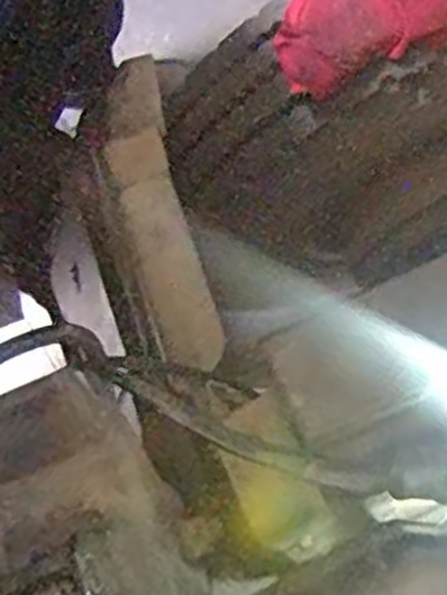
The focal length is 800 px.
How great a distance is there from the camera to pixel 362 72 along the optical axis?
2.190 feet

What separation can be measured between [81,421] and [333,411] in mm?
138

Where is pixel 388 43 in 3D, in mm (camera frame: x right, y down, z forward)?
(139, -215, 651)

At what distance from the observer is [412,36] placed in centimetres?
64.4

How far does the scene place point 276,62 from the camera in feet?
2.308

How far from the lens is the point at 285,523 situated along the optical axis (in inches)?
19.57

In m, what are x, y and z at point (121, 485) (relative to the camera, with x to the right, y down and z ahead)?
(-0.054, 0.100, 0.469)

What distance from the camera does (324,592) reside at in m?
0.450

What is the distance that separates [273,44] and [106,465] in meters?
0.408

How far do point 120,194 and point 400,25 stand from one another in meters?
0.280

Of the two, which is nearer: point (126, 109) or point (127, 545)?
point (127, 545)

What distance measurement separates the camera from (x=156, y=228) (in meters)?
0.564

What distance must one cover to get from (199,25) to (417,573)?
49.48 inches

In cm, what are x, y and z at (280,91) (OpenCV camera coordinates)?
(5.1, -18.6, 71.0)

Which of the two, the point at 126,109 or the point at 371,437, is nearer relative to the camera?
the point at 371,437

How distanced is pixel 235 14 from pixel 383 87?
2.833 ft

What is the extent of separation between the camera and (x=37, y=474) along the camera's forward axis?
0.460 metres

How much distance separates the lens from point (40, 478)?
461mm

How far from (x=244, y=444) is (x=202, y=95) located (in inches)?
17.22

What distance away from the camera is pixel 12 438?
451mm
